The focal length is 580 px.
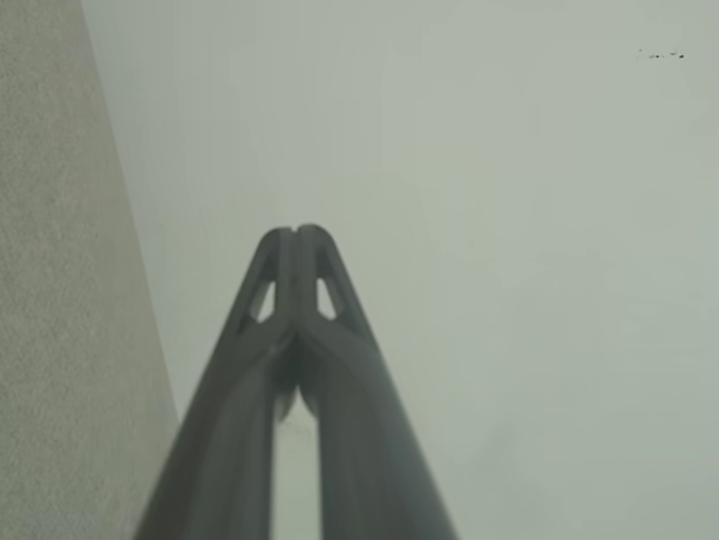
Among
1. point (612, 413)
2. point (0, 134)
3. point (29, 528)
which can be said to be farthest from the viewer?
point (612, 413)

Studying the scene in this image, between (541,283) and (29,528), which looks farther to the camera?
(541,283)

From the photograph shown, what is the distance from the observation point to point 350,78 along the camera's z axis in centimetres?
56.1

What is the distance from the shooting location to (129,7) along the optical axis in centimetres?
49.8

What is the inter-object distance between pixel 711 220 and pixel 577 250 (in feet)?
0.521

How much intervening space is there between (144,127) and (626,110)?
0.510 m

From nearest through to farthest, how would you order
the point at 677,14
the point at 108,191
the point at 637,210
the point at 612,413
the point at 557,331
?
the point at 108,191
the point at 677,14
the point at 637,210
the point at 557,331
the point at 612,413

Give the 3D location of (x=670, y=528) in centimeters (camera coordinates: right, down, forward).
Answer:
(55.4, 46.1, 109.7)

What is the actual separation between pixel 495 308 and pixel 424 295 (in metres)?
0.101

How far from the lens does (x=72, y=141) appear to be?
0.296 metres

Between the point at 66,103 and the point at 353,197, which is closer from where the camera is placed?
the point at 66,103

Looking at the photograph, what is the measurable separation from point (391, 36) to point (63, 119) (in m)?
0.345

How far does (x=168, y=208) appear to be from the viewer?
652 mm

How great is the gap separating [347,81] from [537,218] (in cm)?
28.8

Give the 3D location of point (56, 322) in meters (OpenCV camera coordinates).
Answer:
(-0.154, 0.027, 0.285)

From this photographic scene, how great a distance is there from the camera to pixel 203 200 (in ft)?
2.120

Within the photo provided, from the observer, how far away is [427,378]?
87.8 centimetres

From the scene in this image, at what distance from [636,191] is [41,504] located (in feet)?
2.130

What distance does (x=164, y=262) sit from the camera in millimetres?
705

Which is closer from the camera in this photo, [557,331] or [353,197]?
[353,197]

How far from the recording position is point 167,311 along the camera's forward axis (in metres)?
0.758

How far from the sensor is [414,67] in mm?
559

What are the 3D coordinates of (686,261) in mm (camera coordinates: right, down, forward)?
(411, -12, 745)
